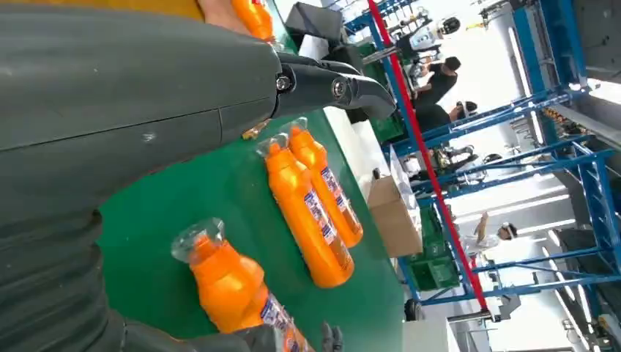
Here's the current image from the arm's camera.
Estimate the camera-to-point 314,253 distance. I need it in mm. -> 414
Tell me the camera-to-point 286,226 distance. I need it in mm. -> 424
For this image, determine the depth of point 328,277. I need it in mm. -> 419
